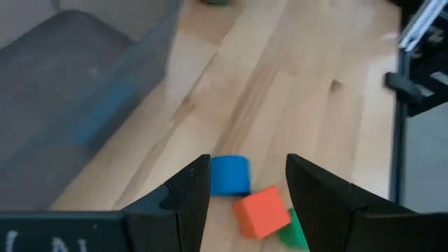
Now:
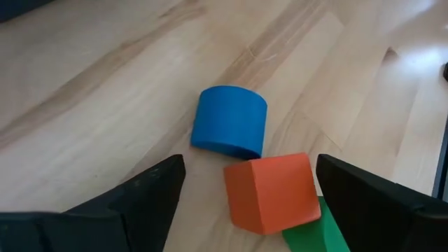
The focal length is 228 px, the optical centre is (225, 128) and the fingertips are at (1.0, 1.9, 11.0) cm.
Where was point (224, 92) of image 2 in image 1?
[218, 161]
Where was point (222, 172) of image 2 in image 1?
[230, 207]
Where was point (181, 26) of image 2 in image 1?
[184, 121]
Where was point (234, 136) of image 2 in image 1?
[232, 186]
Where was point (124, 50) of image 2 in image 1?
[155, 149]
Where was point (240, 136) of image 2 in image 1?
[235, 185]
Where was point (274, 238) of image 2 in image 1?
[273, 240]
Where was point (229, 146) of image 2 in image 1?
[230, 192]
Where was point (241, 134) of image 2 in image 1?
[235, 184]
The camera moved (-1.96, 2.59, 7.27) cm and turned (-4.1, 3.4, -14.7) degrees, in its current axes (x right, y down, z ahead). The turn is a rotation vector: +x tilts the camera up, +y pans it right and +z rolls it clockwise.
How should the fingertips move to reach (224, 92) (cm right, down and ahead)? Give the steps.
In image 1: (218, 161)
Lens distortion: small
Without the rotation = (218, 161) rotated by (4.1, -3.4, 14.7) degrees = (199, 140)
Disparity in y = 140 - 92 = 48 px
Pixels from centre = 140 - 128 = 12 px
Depth = (focal length * move down - pixels from centre * move ahead) / disparity = (228 * 2.59 - 12 * 7.27) / 48 = (590.52 - 87.24) / 48 = 503.28 / 48 = 10.5 cm
Right of the camera = (x - centre x) * depth / focal length = (224 - 225) * 10.5 / 228 = 0.0 cm
Down from the camera = (y - centre y) * depth / focal length = (92 - 128) * 10.5 / 228 = -1.7 cm
Offset = (right, down, depth) - fingertips = (0.0, -1.7, 10.5) - (1.0, 1.9, 11.0) = (-1.0, -3.6, -0.5) cm
If I closed now, would that point be between the fingertips? no
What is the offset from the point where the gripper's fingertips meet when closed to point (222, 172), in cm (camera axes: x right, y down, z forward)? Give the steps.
In image 1: (230, 207)
Lens distortion: small
Without the rotation = (230, 207) rotated by (4.1, -3.4, 14.7) degrees = (199, 187)
Disparity in x = 199 - 222 = -23 px
Pixels from centre = 199 - 225 = -26 px
Depth = (focal length * move right - pixels from centre * move ahead) / disparity = (228 * (-1.96) - (-26) * 7.27) / (-23) = (-446.88 - (-189.02)) / (-23) = -257.86 / (-23) = 11.2 cm
Right of the camera = (x - centre x) * depth / focal length = (222 - 225) * 11.2 / 228 = -0.1 cm
Down from the camera = (y - centre y) * depth / focal length = (172 - 128) * 11.2 / 228 = 2.2 cm
Offset = (right, down, depth) - fingertips = (-0.1, 2.2, 11.2) - (1.0, 1.9, 11.0) = (-1.1, 0.3, 0.2) cm
If I closed now, would that point be between the fingertips? yes
